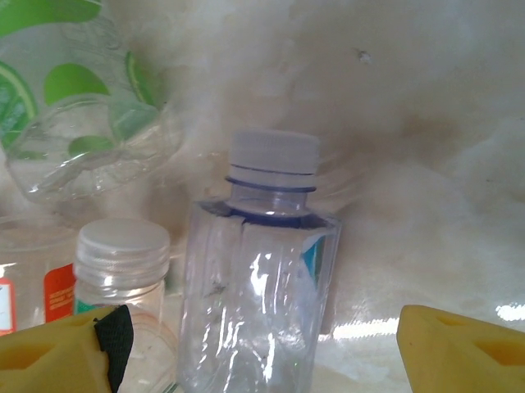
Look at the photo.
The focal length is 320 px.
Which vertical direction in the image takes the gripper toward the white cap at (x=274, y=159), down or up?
Up
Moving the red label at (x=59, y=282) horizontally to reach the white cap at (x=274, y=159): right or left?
Right
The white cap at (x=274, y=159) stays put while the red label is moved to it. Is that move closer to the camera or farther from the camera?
Closer
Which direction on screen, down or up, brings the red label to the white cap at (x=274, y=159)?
Up
